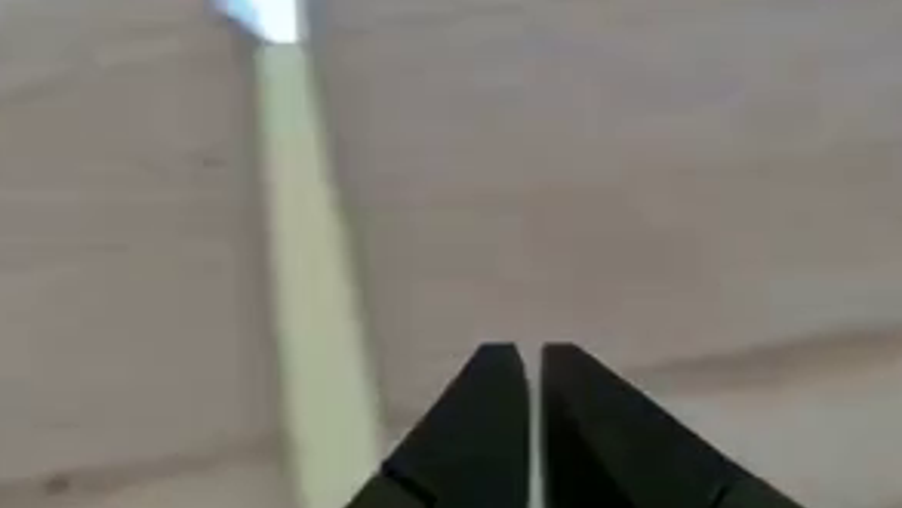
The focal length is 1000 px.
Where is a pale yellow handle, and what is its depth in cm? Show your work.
Pixel: (312, 260)
Endpoints: (270, 287), (356, 276)
Apparent span = sqrt((356 - 270)^2 + (287 - 276)^2) = 87 px
Physical span: about 1.9 cm
Depth = focal length * physical span / apparent span = 1000 * 1.9 / 87 = 21.8 cm
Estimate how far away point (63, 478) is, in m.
0.216
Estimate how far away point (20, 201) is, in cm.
20.5
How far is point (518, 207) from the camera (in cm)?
22.9
